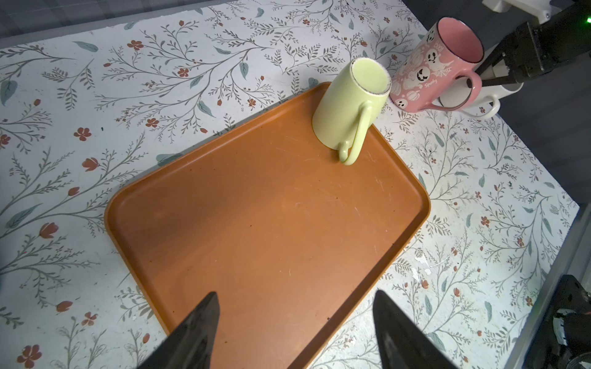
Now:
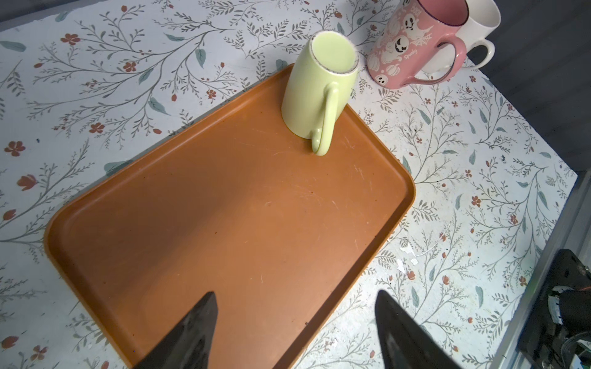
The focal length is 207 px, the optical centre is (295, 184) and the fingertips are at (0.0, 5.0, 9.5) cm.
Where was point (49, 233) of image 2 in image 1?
[108, 211]
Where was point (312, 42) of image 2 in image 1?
[352, 66]
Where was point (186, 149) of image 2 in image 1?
[228, 148]
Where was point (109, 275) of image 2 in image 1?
[156, 254]
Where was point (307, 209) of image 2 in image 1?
[332, 213]
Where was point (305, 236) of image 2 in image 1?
[330, 237]
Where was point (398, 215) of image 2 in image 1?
[414, 227]
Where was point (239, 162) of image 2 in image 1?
[273, 164]
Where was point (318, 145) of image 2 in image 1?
[346, 156]
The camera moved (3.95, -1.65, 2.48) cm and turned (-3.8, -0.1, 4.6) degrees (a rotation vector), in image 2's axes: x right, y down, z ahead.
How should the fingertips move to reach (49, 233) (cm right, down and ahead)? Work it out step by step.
Same point in image 1: (108, 211)
Lens distortion: small
Corrected for the turn = (108, 211) rotated by (3.8, 0.1, -4.6) degrees = (112, 212)
Shift in x = 112 - 49 = 63 px
Pixels from centre = 112 - 295 = -183 px
Depth = (focal length * move right - pixels from centre * move ahead) / shift = (207 * 3.95 - (-183) * 2.48) / 63 = (817.65 - (-453.84)) / 63 = 1271.49 / 63 = 20.2 cm
Right of the camera: about -24.1 cm
Down from the camera: about 4.5 cm
From the fingertips = (right, down, depth) - fingertips = (-24.1, 4.5, 20.2) - (0.0, 5.0, 9.5) = (-24.1, -0.5, 10.7) cm
Would closing now pinch that exact spot? no
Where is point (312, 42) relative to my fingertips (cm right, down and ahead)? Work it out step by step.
Same point in image 1: (352, 66)
Lens distortion: small
Corrected for the turn = (352, 66) rotated by (3.8, 0.1, -4.6) degrees = (344, 43)
Shift in x = 344 - 312 = 32 px
Pixels from centre = 344 - 295 = 49 px
Depth = (focal length * move right - pixels from centre * move ahead) / shift = (207 * 3.95 - 49 * 2.48) / 32 = (817.65 - 121.52) / 32 = 696.13 / 32 = 21.8 cm
Right of the camera: about 1.8 cm
Down from the camera: about -14.0 cm
From the fingertips = (right, down, depth) - fingertips = (1.8, -14.0, 21.8) - (0.0, 5.0, 9.5) = (1.8, -19.0, 12.3) cm
Would closing now pinch that exact spot? no
